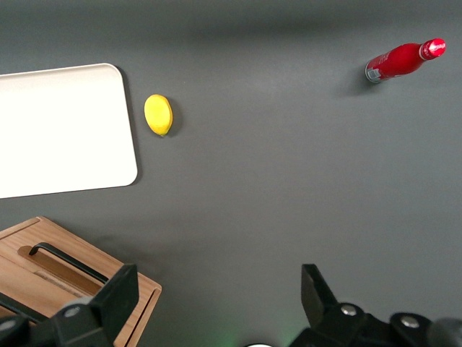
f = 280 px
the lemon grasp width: 5.4 cm
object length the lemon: 8.0 cm
